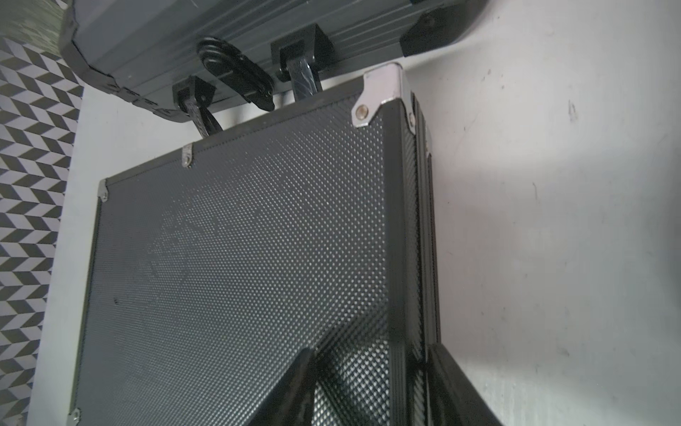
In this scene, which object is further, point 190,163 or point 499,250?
point 190,163

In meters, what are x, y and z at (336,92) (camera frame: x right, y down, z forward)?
(-0.003, -0.051, 0.105)

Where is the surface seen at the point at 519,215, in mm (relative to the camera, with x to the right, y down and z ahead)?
(91, -1, 124)

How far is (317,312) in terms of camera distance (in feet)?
0.308

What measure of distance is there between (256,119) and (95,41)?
14.5cm

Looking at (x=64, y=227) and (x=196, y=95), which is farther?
(x=64, y=227)

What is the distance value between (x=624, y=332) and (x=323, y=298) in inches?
5.09

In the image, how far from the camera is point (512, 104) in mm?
131

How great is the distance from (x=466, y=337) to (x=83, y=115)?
0.692m

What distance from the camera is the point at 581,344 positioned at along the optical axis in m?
0.107

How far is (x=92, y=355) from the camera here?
181 millimetres

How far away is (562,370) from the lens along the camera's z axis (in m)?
0.109

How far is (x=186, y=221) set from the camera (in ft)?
0.481

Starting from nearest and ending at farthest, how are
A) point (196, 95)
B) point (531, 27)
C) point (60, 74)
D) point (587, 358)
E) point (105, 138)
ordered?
point (587, 358) < point (531, 27) < point (196, 95) < point (105, 138) < point (60, 74)

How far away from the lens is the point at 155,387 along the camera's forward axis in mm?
139

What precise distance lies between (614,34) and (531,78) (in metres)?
0.036

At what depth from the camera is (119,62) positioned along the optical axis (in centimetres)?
17.7

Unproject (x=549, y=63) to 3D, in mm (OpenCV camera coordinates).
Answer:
(109, -76, 126)

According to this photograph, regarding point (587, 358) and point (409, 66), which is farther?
point (409, 66)

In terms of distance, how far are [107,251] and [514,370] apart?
0.943 ft

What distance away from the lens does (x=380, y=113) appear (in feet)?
0.306

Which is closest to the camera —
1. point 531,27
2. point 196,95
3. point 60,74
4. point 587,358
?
point 587,358
